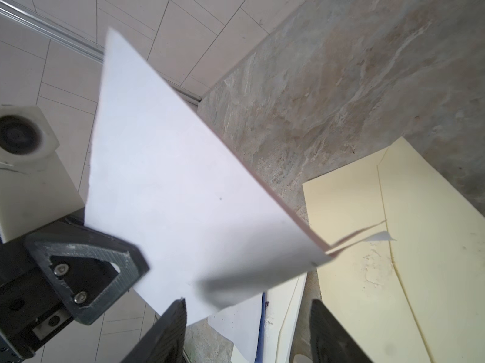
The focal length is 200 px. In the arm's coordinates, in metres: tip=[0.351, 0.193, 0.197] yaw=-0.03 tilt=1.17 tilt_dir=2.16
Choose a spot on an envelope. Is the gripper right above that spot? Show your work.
Envelope: at (418, 267)
Spot straight below the gripper: (393, 296)
Gap right in the image ≈ 0.026 m
Gap up in the image ≈ 0.024 m
Image right, in the arm's axes = (cos(yaw), sin(yaw)) = (cos(-0.03), sin(-0.03)) = (1.000, -0.030)
Image up, in the arm's axes = (-sin(yaw), cos(yaw)) = (0.030, 1.000)
Move = gap right · image right + gap up · image up = 0.026 · (1.000, -0.030) + 0.024 · (0.030, 1.000) = (0.027, 0.023) m
Goal = tip + move = (0.351, 0.193) + (0.027, 0.023) = (0.378, 0.216) m
Distance to move = √(0.027² + 0.023²) = 0.035 m
Lined up (within 0.02 m)? 0.035 ≥ 0.02, so no
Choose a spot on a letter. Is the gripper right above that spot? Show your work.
Letter: at (176, 188)
Spot straight below the gripper: (393, 296)
Gap right in the image ≈ 0.014 m, ignoring height (the point only appears left of the landing spot because of the viewpoint)
Gap up in the image ≈ 0.043 m
Image right, in the arm's axes = (cos(yaw), sin(yaw)) = (cos(-0.03), sin(-0.03)) = (1.000, -0.030)
Image up, in the arm's axes = (-sin(yaw), cos(yaw)) = (0.030, 1.000)
Move = gap right · image right + gap up · image up = 0.014 · (1.000, -0.030) + 0.043 · (0.030, 1.000) = (0.015, 0.043) m
Goal = tip + move = (0.351, 0.193) + (0.015, 0.043) = (0.366, 0.236) m
Distance to move = √(0.015² + 0.043²) = 0.046 m
Lined up (within 0.02 m)? 0.046 ≥ 0.02, so no
